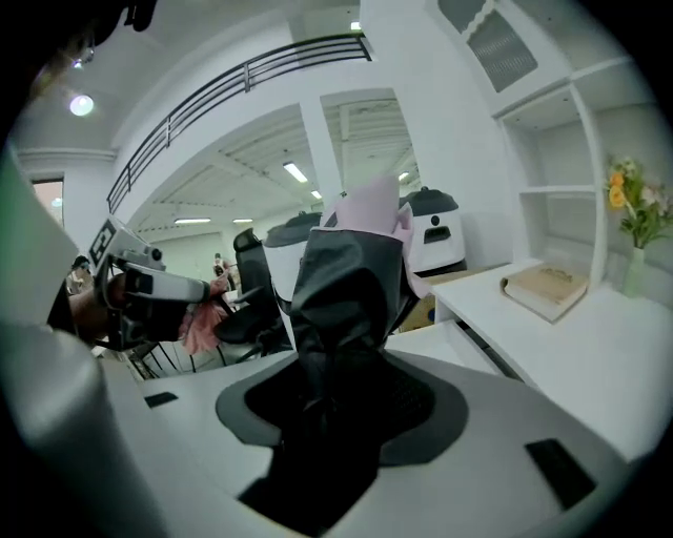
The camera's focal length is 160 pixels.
| deeper object, pixel column 446, row 191 vs the umbrella at column 347, row 275 | pixel column 446, row 191 |
| distance camera to pixel column 364, row 127 (meters) | 2.17 |
| farther from camera (pixel column 373, row 130 vs pixel column 352, row 204) | pixel column 373, row 130 |
| distance from the umbrella at column 347, row 275 to pixel column 388, row 141 (meters) | 3.94 |
| real distance pixel column 406, row 136 to pixel column 373, row 130 (meters) | 0.84 |
